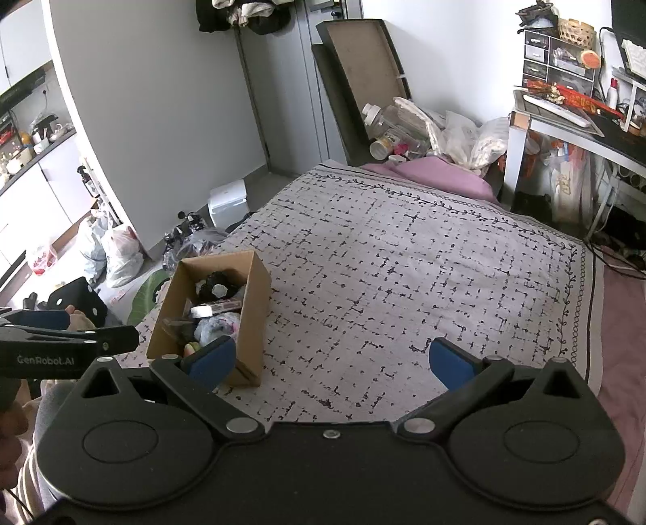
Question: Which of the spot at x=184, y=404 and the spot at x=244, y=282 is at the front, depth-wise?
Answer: The spot at x=184, y=404.

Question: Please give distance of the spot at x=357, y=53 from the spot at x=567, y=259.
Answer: 32.7 inches.

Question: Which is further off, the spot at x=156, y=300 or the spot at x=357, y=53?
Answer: The spot at x=156, y=300.

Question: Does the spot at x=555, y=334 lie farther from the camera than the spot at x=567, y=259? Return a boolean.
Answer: False

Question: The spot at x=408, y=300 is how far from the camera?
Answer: 18.6 inches.

